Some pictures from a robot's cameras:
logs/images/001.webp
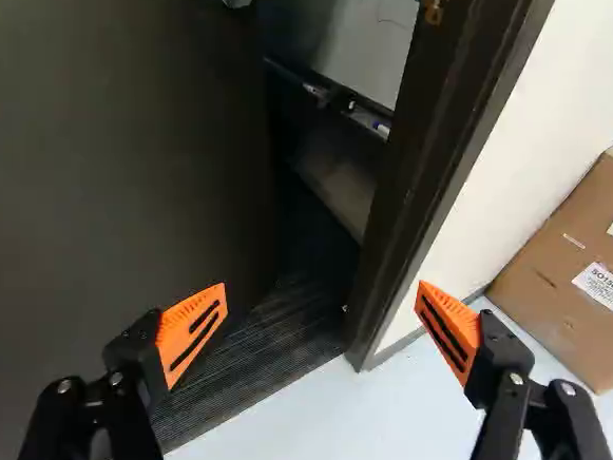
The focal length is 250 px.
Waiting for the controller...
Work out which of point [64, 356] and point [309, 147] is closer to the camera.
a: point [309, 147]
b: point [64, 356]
b
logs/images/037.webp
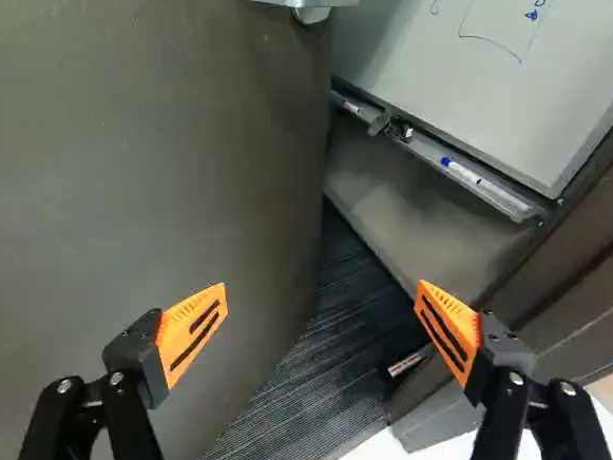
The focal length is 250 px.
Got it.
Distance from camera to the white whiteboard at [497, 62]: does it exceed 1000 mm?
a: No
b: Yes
a
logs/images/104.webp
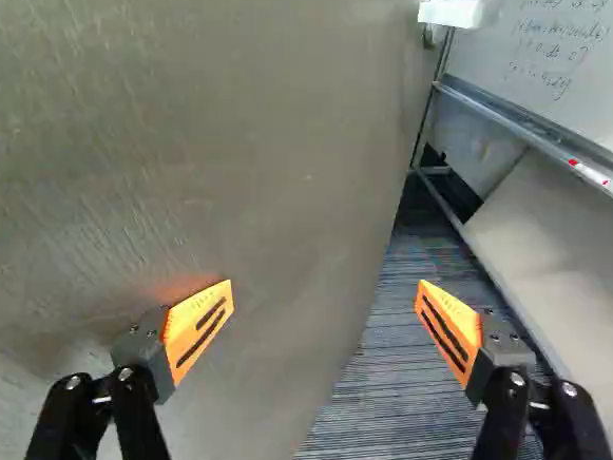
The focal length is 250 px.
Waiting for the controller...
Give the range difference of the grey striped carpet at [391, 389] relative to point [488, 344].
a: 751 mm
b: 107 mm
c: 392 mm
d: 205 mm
a
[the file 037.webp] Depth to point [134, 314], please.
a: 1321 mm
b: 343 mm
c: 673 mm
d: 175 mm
b
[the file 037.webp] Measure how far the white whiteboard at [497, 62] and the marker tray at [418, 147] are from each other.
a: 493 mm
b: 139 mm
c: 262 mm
c
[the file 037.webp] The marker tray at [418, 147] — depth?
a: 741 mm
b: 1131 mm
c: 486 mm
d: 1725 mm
a
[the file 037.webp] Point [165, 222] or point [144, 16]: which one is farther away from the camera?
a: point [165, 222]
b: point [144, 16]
a
